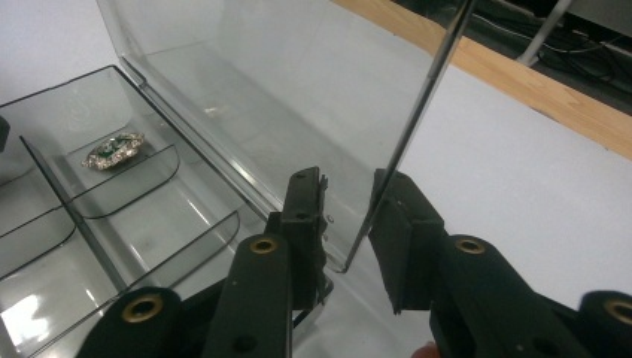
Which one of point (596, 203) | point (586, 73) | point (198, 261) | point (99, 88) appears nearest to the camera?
point (198, 261)

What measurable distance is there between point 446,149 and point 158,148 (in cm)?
19.6

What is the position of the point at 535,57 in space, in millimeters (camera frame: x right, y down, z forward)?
(971, -534, 1417)

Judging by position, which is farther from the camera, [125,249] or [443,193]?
[443,193]

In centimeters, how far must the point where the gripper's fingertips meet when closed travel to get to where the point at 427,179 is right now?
12.1

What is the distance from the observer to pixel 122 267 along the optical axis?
163mm

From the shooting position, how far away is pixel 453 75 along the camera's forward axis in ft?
0.943

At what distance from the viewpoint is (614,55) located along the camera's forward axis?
1.514 metres

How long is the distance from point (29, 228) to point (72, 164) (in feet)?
0.142

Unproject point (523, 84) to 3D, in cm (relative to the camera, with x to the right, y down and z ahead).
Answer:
(20.8, -9.4, 32.2)

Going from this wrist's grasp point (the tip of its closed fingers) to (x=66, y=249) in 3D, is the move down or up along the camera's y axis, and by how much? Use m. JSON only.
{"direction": "down", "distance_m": 0.030}

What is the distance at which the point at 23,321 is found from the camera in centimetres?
14.6

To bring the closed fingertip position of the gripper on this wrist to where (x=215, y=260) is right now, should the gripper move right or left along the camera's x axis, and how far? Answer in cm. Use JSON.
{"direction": "left", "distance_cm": 6.1}

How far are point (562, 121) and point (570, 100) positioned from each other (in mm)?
40

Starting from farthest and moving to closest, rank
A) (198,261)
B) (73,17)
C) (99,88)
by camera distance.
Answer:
(73,17), (99,88), (198,261)

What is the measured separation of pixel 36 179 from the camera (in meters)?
0.189

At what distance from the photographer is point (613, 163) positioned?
238 mm

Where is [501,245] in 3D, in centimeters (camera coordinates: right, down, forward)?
(11.0, 3.9, 19.0)

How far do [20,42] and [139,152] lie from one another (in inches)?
6.93

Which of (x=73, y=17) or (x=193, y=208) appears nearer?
(x=193, y=208)

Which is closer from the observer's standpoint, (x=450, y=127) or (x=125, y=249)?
(x=125, y=249)

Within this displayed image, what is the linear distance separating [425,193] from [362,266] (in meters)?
0.067

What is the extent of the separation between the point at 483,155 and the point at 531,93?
0.454 ft

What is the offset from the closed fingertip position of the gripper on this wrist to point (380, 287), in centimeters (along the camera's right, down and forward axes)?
(2.5, 5.0, 5.7)

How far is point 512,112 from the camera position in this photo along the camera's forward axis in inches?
10.36

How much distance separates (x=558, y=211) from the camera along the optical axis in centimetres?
20.8

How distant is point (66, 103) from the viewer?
0.601 feet
